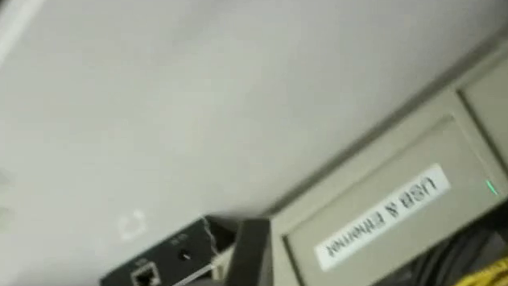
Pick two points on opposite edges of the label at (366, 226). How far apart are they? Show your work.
Actual size ≈ 6.6 cm
Edges: (317, 259), (444, 175)
Apparent size = √((444 − 317)² + (259 − 175)²) = 152 px
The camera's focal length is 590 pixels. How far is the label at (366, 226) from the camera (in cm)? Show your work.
Distance from the camera = focal length × actual size / apparent size = 590 × 6.6 / 152 = 25.6 cm
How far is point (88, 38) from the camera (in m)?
0.21
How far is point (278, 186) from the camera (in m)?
0.33
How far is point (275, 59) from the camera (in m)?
0.25
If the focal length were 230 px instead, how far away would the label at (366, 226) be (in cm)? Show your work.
Distance from the camera = focal length × actual size / apparent size = 230 × 6.6 / 152 = 10.0 cm
